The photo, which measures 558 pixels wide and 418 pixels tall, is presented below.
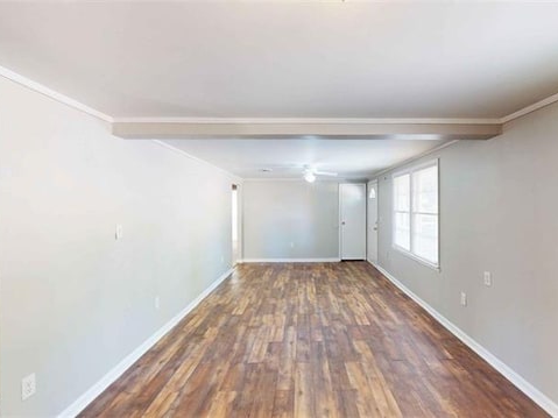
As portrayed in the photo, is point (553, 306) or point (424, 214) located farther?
point (424, 214)

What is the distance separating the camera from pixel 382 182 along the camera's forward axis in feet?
23.3

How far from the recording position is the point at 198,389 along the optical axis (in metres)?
2.73

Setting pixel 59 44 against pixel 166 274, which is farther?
pixel 166 274

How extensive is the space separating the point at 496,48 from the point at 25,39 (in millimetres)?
2162

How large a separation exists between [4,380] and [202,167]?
12.2 feet

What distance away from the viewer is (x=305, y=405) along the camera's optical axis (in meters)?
2.43

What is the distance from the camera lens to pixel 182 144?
13.3ft

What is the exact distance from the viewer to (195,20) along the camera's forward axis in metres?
1.39

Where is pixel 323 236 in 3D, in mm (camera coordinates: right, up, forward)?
(1178, -728, 8693)

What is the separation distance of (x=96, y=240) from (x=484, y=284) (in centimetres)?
344

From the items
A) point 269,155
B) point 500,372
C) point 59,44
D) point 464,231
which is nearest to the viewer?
point 59,44

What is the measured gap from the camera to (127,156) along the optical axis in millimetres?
3236

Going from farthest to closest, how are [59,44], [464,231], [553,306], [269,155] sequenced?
[269,155] > [464,231] > [553,306] > [59,44]

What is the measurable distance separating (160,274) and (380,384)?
2557 millimetres

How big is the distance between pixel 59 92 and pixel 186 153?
7.39 ft

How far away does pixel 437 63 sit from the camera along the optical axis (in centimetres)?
170

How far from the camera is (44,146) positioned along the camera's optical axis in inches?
90.6

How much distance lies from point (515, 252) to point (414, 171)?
2.69m

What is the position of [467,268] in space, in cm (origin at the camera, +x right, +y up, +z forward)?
(200, -63, 340)

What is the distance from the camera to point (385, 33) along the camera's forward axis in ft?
4.68

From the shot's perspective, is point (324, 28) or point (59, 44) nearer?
point (324, 28)

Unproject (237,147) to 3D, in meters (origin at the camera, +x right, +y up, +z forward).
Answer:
(-0.49, 0.75, 4.17)
